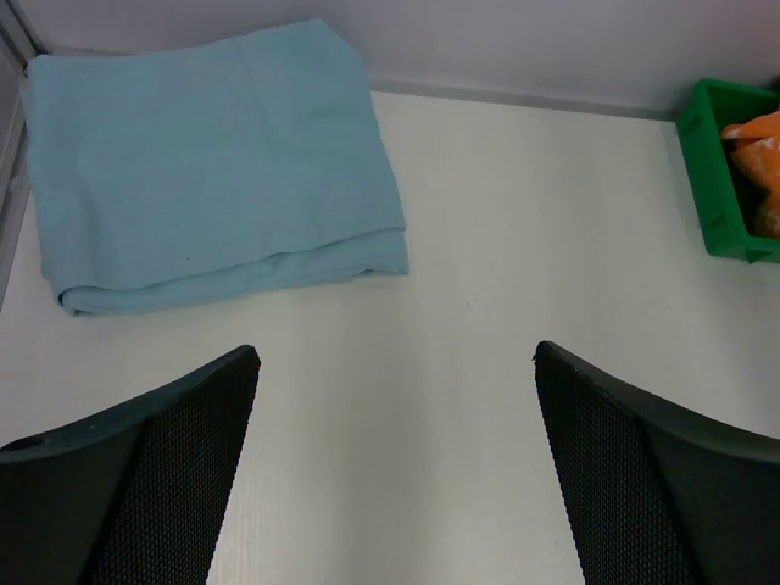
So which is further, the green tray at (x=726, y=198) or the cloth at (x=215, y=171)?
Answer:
The green tray lies farther out.
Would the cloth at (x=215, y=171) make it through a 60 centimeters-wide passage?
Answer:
yes
